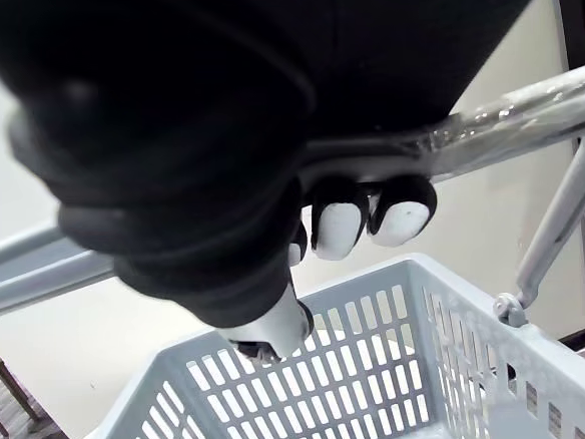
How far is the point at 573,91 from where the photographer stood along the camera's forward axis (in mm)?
79

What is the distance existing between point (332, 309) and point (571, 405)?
0.18 m

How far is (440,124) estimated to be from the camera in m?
0.08

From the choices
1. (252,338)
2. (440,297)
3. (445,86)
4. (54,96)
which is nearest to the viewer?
(54,96)

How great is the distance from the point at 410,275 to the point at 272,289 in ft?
0.71

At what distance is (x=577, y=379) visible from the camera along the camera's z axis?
11.1cm

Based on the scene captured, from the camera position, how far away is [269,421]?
25.2cm

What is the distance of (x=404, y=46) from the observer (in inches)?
2.25

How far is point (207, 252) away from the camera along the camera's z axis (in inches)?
2.37

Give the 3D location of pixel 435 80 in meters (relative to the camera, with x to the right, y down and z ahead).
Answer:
(0.030, -0.029, 0.066)

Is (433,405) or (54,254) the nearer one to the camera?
(54,254)

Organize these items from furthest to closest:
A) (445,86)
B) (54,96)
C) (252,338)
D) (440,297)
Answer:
1. (440,297)
2. (252,338)
3. (445,86)
4. (54,96)

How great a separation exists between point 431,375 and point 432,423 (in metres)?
0.06

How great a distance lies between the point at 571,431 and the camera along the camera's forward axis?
118 mm

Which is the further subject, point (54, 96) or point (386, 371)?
point (386, 371)

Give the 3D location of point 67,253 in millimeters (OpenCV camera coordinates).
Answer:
(-66, 10, 86)

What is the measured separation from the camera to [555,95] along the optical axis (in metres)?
0.08

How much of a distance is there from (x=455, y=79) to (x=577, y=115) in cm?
4.1

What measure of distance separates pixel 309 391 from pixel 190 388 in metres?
0.11

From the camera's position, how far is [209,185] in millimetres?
53

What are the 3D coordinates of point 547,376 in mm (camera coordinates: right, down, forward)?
(108, 67, 126)

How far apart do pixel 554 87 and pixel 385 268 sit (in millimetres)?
198

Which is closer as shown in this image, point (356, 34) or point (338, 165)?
point (356, 34)
